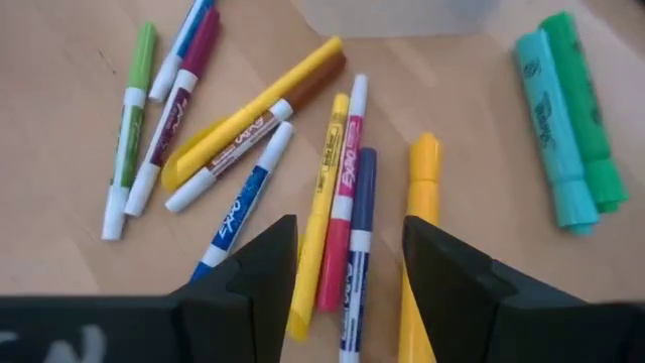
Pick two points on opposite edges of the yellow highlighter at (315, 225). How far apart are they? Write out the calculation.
Real span ≈ 13.8 cm
Edges: (296, 338), (339, 94)
Span in the image = √((339 − 296)² + (338 − 94)²) = 248 px
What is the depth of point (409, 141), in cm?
19.9
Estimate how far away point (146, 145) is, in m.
0.20
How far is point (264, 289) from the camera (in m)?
0.07
